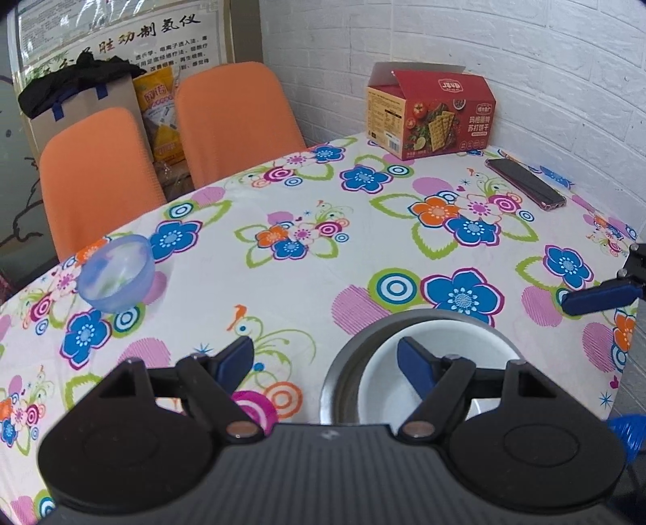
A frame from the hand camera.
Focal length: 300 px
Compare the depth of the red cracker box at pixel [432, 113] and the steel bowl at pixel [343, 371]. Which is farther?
the red cracker box
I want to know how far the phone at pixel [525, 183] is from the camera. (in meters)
0.422 metres
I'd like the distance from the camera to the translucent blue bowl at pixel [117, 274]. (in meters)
0.306 metres
